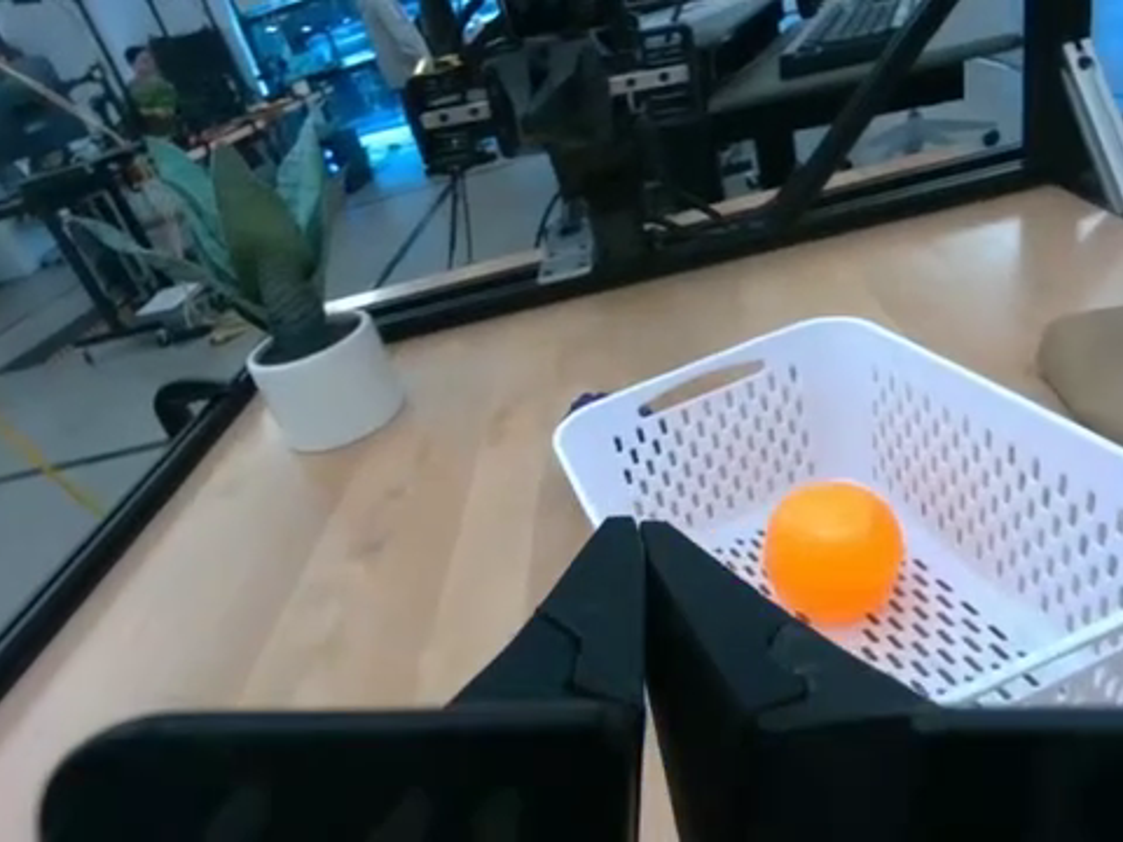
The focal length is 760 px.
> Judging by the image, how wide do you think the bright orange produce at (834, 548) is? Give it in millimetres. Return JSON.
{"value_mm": 50}
